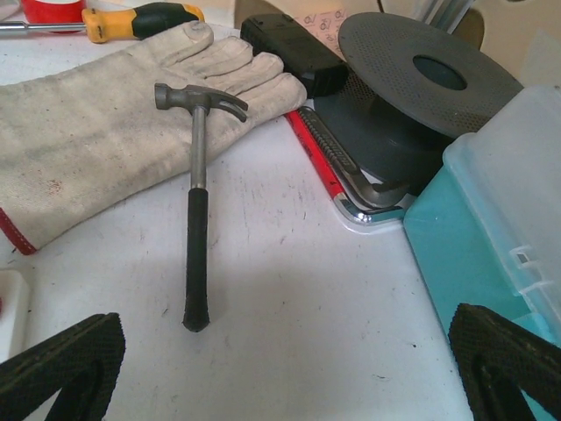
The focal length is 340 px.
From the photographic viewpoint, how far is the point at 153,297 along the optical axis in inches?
7.18

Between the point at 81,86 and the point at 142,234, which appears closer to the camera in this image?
the point at 142,234

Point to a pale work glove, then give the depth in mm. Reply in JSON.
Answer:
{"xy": [105, 114], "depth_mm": 230}

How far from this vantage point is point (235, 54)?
12.04 inches

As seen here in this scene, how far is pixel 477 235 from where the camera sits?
190mm

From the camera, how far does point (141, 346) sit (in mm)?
167

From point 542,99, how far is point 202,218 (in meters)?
0.190

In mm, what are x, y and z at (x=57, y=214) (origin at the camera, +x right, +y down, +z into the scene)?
(-118, 3, 180)

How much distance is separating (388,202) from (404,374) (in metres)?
0.122

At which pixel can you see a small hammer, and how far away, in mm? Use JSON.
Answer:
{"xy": [197, 202], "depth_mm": 199}

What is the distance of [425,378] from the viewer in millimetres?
196

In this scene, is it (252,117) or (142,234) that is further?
(252,117)

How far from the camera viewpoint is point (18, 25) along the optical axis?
0.268 metres

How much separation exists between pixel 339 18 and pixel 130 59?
0.844 feet

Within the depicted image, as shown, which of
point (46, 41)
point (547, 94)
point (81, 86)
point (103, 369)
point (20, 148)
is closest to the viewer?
point (103, 369)

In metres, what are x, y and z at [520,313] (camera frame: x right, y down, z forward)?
(0.116, 0.050, 0.161)

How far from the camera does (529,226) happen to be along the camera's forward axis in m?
0.166

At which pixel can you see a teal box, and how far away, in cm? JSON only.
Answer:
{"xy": [491, 202], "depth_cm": 18.6}

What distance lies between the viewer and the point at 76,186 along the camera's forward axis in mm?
191

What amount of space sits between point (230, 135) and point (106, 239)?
0.108 metres
